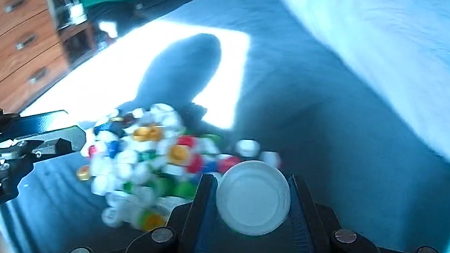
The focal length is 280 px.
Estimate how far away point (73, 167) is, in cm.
41.8
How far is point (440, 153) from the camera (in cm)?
45.8
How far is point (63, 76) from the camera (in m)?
1.19
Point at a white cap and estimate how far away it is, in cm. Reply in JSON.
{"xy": [253, 189], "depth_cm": 11.3}
